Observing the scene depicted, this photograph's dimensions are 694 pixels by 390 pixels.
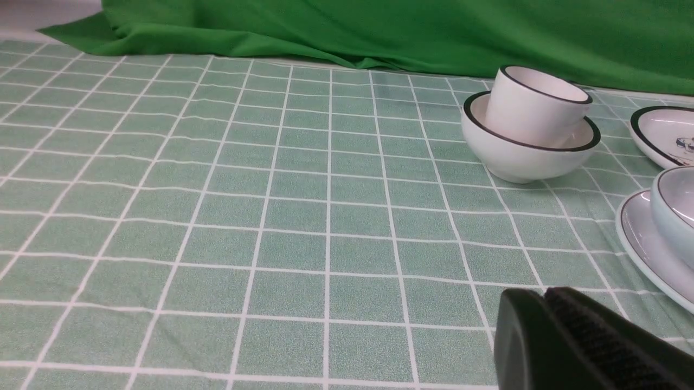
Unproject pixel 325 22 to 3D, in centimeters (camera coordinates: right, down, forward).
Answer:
(-2.7, -21.2, 58.1)

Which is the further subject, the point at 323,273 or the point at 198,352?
the point at 323,273

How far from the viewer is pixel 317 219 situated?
34.9 centimetres

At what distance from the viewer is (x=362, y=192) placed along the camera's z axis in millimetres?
384

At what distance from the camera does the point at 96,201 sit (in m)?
0.335

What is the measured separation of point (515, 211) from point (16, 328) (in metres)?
0.334

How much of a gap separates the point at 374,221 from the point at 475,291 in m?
0.087

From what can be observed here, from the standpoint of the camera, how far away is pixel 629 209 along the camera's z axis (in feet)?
1.220

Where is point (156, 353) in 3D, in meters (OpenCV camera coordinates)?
(-0.096, 0.076, 0.245)

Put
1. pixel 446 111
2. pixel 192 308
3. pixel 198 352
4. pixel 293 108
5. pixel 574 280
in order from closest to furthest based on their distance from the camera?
pixel 198 352 < pixel 192 308 < pixel 574 280 < pixel 293 108 < pixel 446 111

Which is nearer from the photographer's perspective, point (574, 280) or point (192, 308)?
point (192, 308)

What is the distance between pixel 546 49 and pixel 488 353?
47.3 centimetres

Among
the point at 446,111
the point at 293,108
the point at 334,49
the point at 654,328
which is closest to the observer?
the point at 654,328

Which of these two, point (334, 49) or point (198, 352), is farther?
point (334, 49)

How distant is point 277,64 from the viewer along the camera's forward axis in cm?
57.4

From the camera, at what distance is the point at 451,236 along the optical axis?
35.2cm

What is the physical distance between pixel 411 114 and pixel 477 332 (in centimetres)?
28.3

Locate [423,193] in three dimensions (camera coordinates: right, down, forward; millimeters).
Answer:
(60, -6, 393)

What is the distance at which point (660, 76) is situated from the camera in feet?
2.133

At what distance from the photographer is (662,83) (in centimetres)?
65.3

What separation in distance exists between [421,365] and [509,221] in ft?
0.526

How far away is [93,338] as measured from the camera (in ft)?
0.815

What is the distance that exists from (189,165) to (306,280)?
151 millimetres
